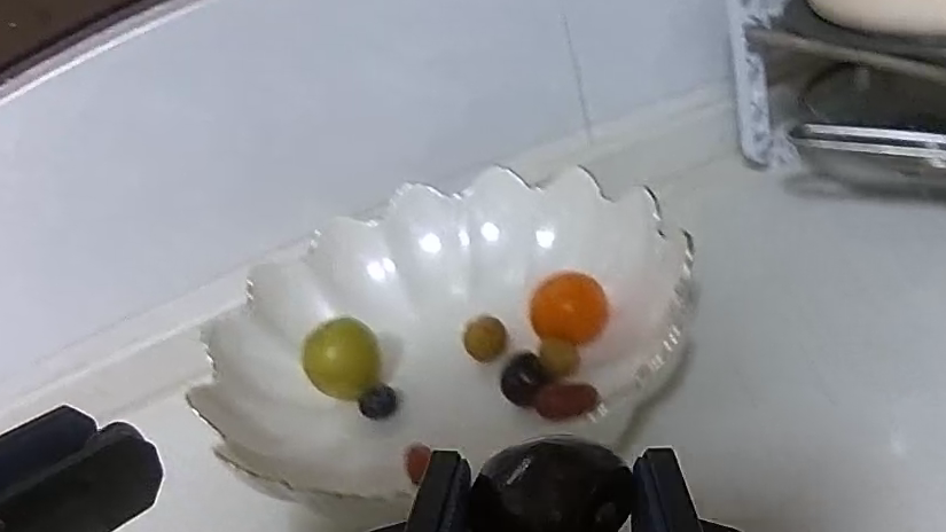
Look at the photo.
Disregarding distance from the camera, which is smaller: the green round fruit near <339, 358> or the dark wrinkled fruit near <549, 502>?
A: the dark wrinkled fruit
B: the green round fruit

A

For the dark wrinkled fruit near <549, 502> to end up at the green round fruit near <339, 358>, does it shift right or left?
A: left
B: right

A

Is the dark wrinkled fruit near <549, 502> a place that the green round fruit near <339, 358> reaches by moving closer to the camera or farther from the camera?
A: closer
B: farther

A

